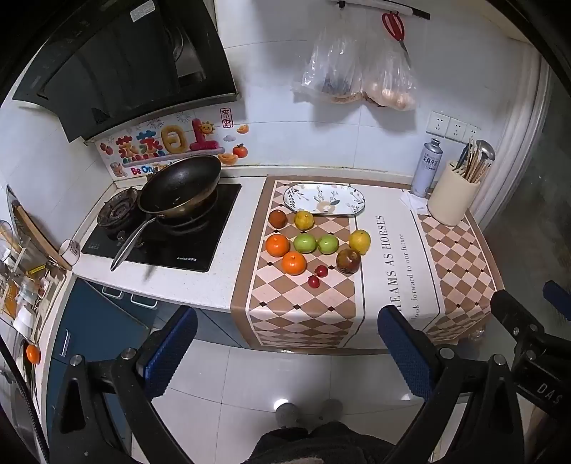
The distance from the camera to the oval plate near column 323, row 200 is 750 mm.
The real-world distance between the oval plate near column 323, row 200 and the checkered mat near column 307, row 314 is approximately 408 mm.
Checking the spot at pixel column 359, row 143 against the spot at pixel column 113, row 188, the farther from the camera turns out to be the spot at pixel column 113, row 188.
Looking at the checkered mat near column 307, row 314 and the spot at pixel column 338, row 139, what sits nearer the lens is the checkered mat near column 307, row 314.
